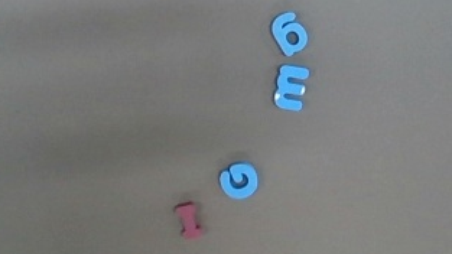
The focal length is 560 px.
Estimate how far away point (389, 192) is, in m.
0.490
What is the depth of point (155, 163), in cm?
47.8
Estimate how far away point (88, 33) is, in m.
0.450
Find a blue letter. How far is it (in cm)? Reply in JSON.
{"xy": [288, 87], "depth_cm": 46.0}
